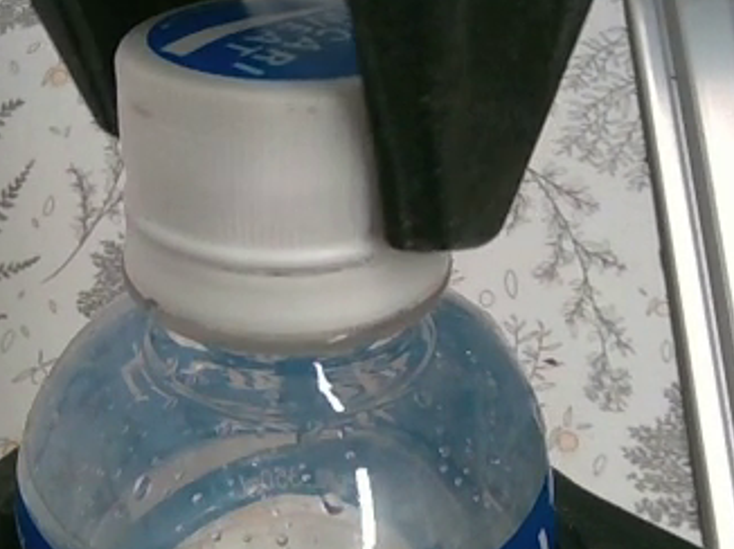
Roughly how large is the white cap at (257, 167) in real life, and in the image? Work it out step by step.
True span ≈ 3.2 cm
Endpoints: (208, 4), (312, 346)
Span in pixels = sqrt((312 - 208)^2 + (346 - 4)^2) = 357 px
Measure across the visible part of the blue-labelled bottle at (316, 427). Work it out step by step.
True span ≈ 5.5 cm
Endpoints: (25, 427), (543, 427)
Span in pixels = 543 - 25 = 518 px
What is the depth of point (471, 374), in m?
0.090
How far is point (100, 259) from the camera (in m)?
0.368
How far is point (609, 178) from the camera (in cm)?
35.2
